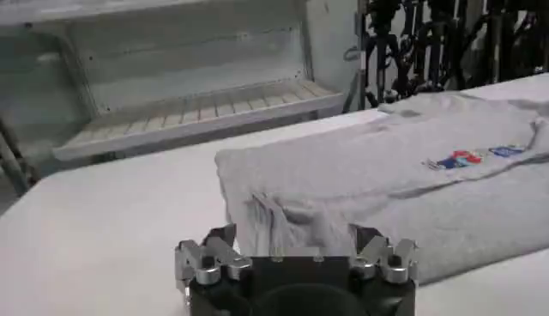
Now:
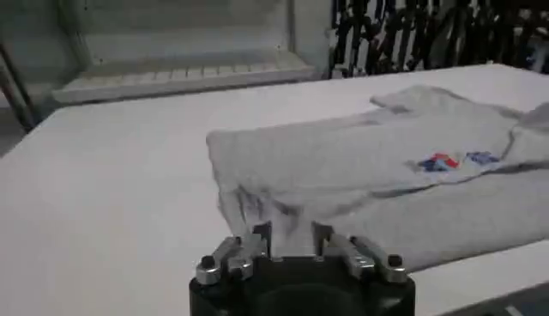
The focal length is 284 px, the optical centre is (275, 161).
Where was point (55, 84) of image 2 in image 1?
[56, 141]
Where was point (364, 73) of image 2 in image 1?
[395, 95]
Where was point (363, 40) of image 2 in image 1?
[391, 60]
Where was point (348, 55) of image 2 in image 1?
[374, 77]
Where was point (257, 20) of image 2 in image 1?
[270, 51]
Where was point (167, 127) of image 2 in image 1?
[177, 192]
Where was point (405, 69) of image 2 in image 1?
[438, 86]
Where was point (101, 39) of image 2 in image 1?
[108, 88]
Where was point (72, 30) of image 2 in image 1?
[78, 81]
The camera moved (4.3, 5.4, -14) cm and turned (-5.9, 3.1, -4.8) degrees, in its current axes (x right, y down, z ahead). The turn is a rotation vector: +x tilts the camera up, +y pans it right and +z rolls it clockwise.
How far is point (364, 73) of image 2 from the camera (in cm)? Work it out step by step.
Match in image 1: (395, 95)
Lens distortion: small
Without the rotation = (395, 95) rotated by (5.9, -3.1, 4.8) degrees = (387, 75)
Shift in x = 387 - 364 = 23 px
Pixels from centre = 387 - 275 = 112 px
Depth = (focal length * move right - pixels from centre * move ahead) / shift = (284 * 4.3 - 112 * (-14)) / 23 = (1221.2 - (-1568)) / 23 = 2789.2 / 23 = 121.3 cm
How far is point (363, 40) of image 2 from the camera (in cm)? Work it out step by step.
Match in image 1: (391, 60)
Lens distortion: small
Without the rotation = (391, 60) rotated by (5.9, -3.1, 4.8) degrees = (387, 38)
Shift in x = 387 - 363 = 24 px
Pixels from centre = 387 - 275 = 112 px
Depth = (focal length * move right - pixels from centre * move ahead) / shift = (284 * 4.3 - 112 * (-14)) / 24 = (1221.2 - (-1568)) / 24 = 2789.2 / 24 = 116.2 cm
